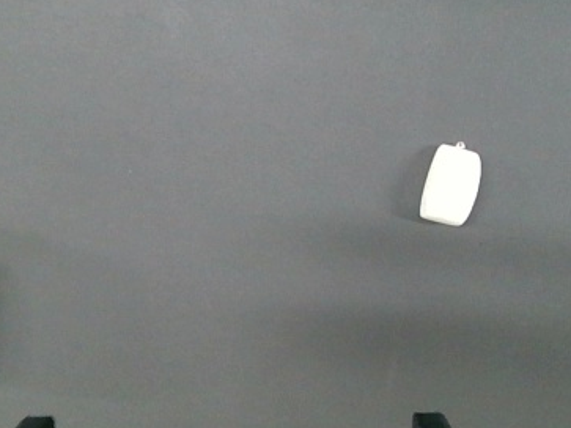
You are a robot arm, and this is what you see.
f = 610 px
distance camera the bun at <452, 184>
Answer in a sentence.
It's 48.4 cm away.

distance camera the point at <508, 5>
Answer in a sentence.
It's 48.2 cm away.

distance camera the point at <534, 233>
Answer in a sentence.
It's 52.2 cm away.

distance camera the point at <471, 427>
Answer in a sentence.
It's 56.3 cm away.

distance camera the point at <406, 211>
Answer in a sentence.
It's 52.3 cm away.

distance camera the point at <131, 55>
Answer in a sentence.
It's 50.4 cm away.

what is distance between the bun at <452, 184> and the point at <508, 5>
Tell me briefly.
Around 14.7 cm, point to point.

